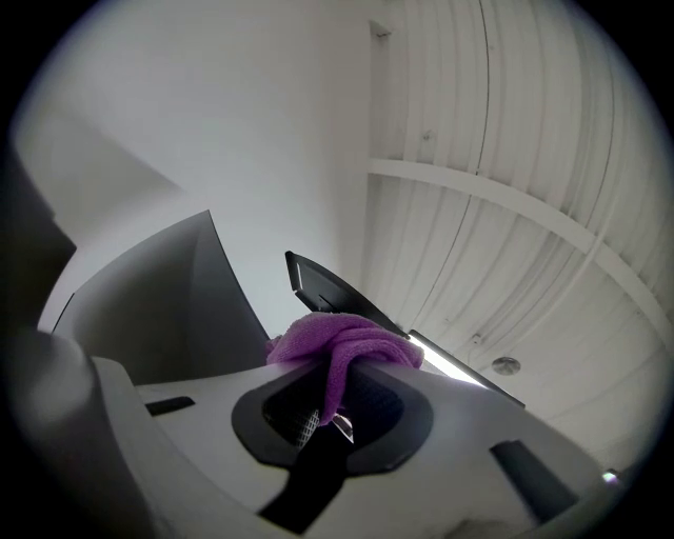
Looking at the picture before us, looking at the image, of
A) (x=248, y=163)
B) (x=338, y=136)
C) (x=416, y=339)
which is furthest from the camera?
(x=416, y=339)

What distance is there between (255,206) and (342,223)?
0.63 m

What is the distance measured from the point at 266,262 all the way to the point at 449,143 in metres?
1.34

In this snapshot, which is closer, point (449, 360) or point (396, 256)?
point (449, 360)

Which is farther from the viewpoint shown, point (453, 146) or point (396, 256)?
point (396, 256)

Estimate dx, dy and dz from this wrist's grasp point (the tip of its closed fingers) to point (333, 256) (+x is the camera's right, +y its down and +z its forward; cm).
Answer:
(-3.1, -16.5, 114.1)

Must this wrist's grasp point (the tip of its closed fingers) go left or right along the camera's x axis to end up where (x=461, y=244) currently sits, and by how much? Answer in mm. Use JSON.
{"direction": "right", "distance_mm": 880}

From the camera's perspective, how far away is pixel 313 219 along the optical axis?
37.58 inches

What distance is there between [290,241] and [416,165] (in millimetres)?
942

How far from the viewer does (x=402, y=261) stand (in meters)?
1.41

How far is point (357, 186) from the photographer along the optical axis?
3.473 feet

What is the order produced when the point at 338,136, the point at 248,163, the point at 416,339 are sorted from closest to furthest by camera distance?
the point at 248,163 < the point at 338,136 < the point at 416,339

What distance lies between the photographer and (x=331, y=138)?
745 millimetres

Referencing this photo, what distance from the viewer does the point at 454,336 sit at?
126.4 cm

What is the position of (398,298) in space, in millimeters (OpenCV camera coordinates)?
(657, 305, 1651)

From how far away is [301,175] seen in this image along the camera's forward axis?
0.76 metres

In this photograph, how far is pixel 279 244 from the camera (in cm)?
88.4

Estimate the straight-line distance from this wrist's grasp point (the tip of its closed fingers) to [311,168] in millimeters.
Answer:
916

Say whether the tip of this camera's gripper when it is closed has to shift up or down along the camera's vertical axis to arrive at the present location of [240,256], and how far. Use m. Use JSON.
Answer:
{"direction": "up", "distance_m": 0.127}

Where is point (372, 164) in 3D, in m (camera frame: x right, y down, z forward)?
(0.256, -0.796, 1.052)

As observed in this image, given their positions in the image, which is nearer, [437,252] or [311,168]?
[311,168]

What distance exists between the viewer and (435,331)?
4.681 feet

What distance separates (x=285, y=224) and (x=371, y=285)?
1338mm

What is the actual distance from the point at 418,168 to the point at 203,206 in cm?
119.8

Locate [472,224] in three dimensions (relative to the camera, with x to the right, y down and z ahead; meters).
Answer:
(0.881, -0.301, 0.840)

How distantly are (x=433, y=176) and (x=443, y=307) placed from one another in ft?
3.57

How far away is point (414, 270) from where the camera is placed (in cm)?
135.2
